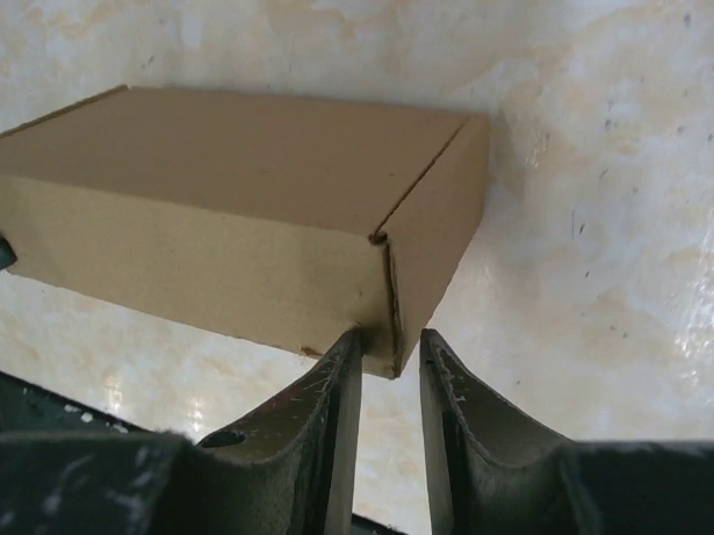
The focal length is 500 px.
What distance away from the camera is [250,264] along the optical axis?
0.15 meters

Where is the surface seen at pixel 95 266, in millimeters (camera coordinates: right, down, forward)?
(-93, 0, 188)

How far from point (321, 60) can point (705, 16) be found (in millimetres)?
152

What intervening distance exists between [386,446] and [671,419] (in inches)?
5.37

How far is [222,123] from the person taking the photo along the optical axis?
201 millimetres

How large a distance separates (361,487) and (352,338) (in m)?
0.18

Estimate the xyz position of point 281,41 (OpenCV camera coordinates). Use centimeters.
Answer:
(-3.4, -10.4, 23.5)

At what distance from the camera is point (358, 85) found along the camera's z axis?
0.732 feet

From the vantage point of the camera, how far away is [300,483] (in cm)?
6.5

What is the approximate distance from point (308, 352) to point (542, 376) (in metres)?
0.11

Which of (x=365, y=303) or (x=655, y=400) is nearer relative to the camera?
(x=365, y=303)

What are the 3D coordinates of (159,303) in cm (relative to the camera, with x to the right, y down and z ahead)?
(-6.9, 1.3, 18.3)

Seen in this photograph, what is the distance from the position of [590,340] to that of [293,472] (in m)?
0.18

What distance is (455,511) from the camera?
7.8 centimetres

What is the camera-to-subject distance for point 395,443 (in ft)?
0.85

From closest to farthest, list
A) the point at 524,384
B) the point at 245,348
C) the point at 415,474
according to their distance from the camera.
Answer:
1. the point at 524,384
2. the point at 415,474
3. the point at 245,348

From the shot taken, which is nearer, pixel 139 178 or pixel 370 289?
pixel 370 289

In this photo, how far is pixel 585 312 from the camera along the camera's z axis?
0.20 m

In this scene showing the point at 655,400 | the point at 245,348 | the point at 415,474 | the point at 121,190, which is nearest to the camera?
the point at 121,190

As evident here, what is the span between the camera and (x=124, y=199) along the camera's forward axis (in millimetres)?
158

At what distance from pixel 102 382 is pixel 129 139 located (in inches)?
8.68

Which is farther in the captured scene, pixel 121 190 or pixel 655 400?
pixel 655 400

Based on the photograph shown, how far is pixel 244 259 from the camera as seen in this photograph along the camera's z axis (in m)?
0.15
